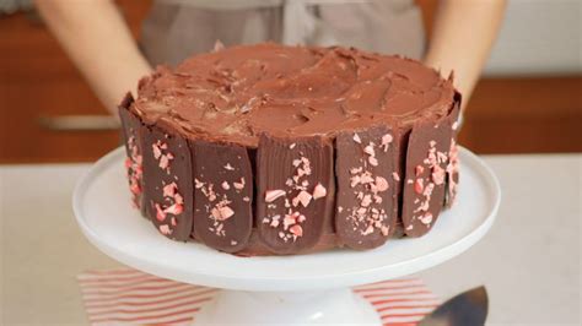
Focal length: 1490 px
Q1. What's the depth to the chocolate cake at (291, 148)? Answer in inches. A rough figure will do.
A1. 40 in, roughly.

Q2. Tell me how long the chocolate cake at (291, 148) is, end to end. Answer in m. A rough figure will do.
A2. That's around 0.23 m.

